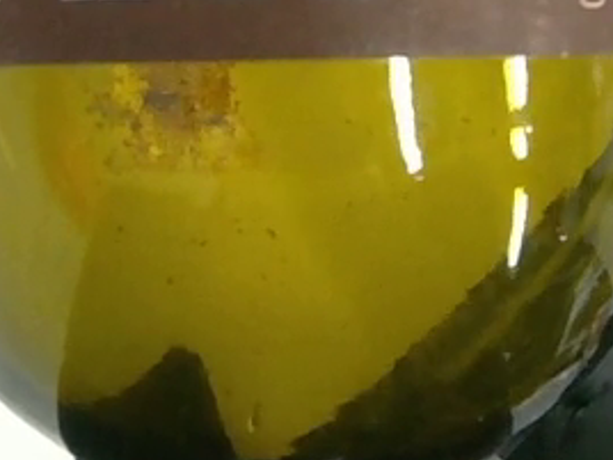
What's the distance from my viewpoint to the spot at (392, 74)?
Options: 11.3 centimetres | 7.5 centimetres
7.5 centimetres
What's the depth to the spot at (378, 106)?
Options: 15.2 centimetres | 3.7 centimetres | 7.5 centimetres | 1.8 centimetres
7.5 centimetres
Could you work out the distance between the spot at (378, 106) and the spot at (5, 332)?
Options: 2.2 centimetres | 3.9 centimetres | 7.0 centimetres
3.9 centimetres
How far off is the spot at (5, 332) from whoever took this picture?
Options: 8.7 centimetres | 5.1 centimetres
8.7 centimetres
